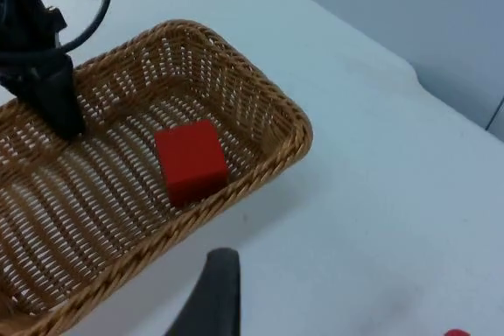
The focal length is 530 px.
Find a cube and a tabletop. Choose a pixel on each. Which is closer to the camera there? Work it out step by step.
Cube: pixel (192, 162), depth ≈ 51.5 cm
Tabletop: pixel (381, 178), depth ≈ 65.0 cm
Compare the depths: 51.5 < 65.0
Closer to the camera: cube
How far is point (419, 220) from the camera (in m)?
0.612
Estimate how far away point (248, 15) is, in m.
0.870
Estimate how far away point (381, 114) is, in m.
0.729
